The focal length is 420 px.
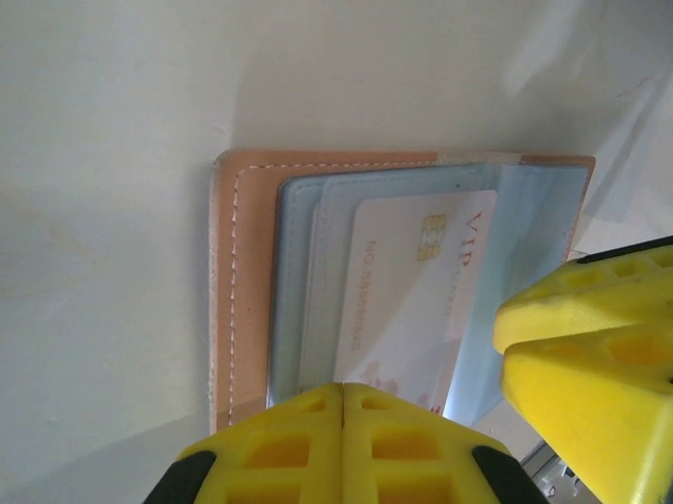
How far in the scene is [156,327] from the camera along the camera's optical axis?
0.074 meters

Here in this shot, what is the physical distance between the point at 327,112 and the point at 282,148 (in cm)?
1.3

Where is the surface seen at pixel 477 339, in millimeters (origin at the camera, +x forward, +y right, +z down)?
(143, 49, 31)

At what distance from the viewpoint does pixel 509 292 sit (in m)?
0.150

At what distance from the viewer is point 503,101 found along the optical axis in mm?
120

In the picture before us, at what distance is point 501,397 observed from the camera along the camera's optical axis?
16.7 centimetres

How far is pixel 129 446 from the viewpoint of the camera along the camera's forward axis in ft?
0.257

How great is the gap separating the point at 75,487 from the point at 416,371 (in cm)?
8.8

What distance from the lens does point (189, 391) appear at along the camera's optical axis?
0.273 ft

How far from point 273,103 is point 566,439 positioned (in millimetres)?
97

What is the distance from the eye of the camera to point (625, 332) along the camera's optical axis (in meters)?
0.093

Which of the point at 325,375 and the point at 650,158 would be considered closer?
the point at 325,375

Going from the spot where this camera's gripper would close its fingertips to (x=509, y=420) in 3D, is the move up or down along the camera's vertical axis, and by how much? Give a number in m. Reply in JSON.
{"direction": "down", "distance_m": 0.057}

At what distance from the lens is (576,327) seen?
118 mm

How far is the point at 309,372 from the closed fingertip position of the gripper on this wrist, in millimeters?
11

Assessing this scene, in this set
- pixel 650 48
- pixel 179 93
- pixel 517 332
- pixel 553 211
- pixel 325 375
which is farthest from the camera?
pixel 650 48

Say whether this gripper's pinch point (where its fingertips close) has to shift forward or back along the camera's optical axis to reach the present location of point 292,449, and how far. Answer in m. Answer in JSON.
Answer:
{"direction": "back", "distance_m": 0.021}

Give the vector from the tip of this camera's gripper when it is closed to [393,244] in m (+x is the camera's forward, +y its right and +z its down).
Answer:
(0.006, 0.012, -0.037)

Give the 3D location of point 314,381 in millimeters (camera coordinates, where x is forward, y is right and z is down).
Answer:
(97, -5, 31)

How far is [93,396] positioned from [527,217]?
0.439ft

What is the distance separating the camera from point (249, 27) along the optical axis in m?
0.067

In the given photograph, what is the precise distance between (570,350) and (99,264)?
0.098 meters

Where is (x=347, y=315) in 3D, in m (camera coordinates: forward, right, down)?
(0.097, 0.002, 0.015)

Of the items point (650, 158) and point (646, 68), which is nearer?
point (646, 68)

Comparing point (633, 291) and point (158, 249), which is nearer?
point (158, 249)

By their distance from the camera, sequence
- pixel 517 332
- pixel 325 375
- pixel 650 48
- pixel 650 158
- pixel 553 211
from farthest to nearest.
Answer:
pixel 650 158 > pixel 650 48 > pixel 553 211 > pixel 517 332 > pixel 325 375

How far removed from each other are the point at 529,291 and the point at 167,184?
0.351 ft
